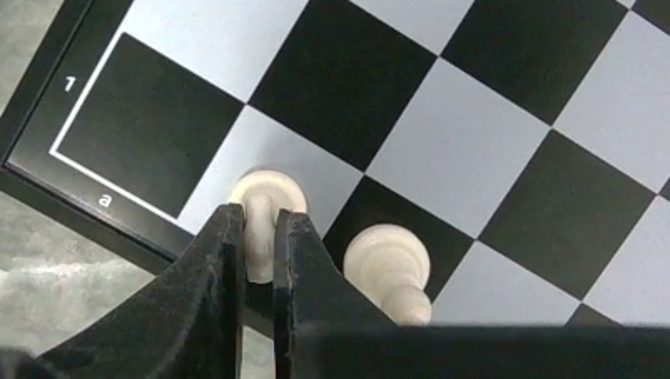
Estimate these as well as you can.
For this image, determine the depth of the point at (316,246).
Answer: 12.7cm
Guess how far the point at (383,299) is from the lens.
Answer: 16.4cm
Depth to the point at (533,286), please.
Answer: 18.1cm
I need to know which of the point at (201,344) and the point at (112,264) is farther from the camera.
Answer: The point at (112,264)
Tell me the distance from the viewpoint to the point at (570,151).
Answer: 17.3cm
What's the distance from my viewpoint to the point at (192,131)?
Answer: 16.3cm
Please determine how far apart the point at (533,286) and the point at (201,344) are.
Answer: 10.8cm
